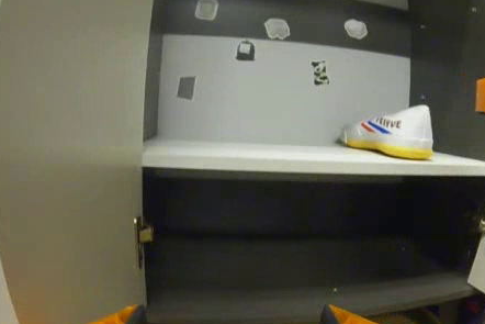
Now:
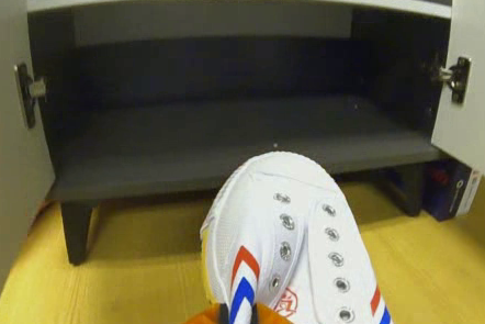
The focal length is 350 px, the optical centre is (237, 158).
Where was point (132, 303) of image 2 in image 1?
out of view
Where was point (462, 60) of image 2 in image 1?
out of view
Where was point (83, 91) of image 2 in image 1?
[159, 216]
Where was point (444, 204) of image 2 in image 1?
out of view
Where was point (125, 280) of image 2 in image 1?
out of view
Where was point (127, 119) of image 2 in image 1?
[201, 249]
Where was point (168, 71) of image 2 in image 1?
[239, 207]
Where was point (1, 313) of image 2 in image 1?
out of view
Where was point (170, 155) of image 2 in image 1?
[246, 294]
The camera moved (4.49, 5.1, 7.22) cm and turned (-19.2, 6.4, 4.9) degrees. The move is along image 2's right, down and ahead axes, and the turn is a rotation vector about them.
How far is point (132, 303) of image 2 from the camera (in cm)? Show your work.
Same point in image 1: out of view, so can't triangulate
Depth: about 31.5 cm
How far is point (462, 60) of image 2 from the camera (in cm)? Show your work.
Same point in image 1: out of view, so can't triangulate
Depth: about 33.3 cm
